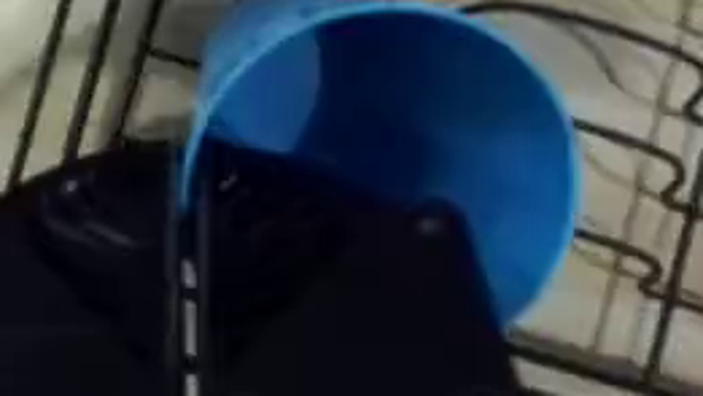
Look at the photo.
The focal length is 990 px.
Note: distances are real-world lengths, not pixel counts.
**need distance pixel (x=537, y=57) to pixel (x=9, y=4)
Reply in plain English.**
Taking depth into account, pixel (x=537, y=57) and pixel (x=9, y=4) are 168 mm apart.

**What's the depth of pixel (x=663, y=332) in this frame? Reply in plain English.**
The image puts pixel (x=663, y=332) at a depth of 328 mm.

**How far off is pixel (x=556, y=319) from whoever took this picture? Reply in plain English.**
The distance from the camera to pixel (x=556, y=319) is 334 mm.

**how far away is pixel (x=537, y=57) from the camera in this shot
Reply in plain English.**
From the viewpoint of this photo, pixel (x=537, y=57) is 328 mm away.

